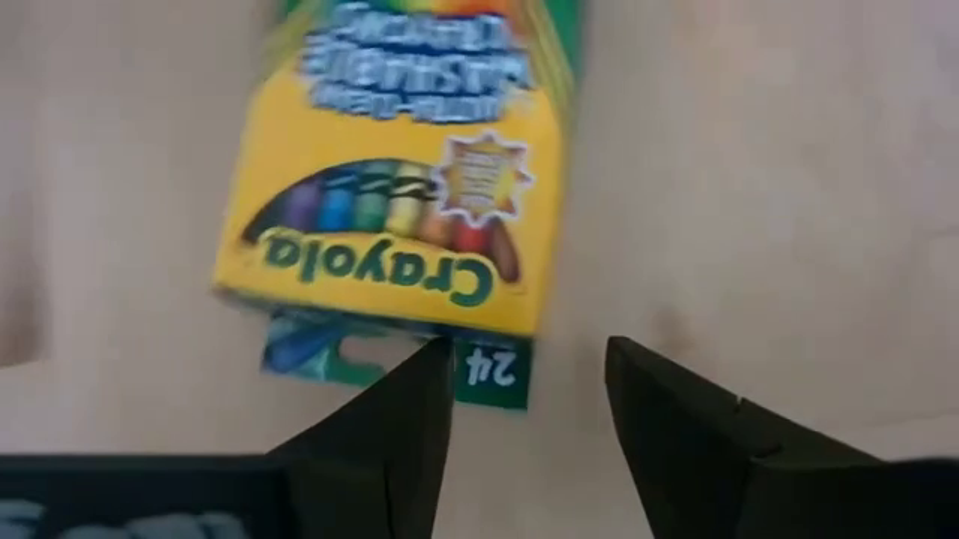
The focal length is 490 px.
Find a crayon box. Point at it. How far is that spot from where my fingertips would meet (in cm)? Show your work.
Where the fingertips would meet: pixel (528, 355), depth ≈ 10.9 cm
Crayon box: pixel (391, 226), depth ≈ 10.6 cm
Forward = object depth - fingertip depth = 10.6 - 10.9 = -0.3 cm
Right of the fingertips ≈ -3.0 cm
Down from the fingertips ≈ -2.8 cm
Distance = √(forward² + right² + down²) = √((-0.3)² + (-3.0)² + (-2.8)²) = 4.1 cm
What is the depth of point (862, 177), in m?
0.129
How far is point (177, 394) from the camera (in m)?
0.132
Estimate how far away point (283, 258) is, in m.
0.106
